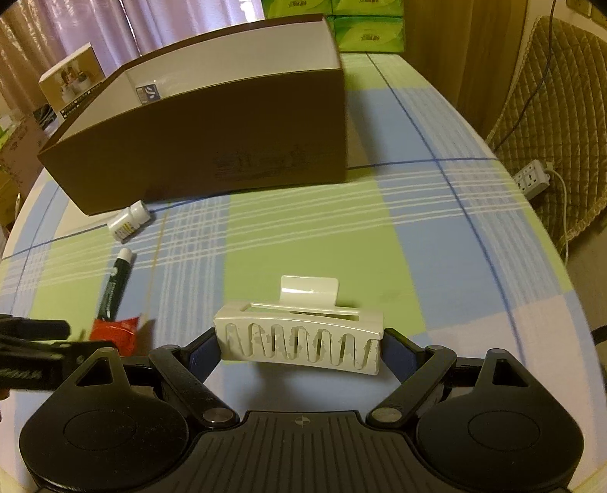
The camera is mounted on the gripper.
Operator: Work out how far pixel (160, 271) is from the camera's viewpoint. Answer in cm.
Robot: 24.6 cm
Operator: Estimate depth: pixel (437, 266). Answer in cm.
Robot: 21.4 cm
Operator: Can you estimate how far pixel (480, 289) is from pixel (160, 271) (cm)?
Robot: 28.0 cm
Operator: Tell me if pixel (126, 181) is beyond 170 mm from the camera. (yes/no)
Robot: Yes
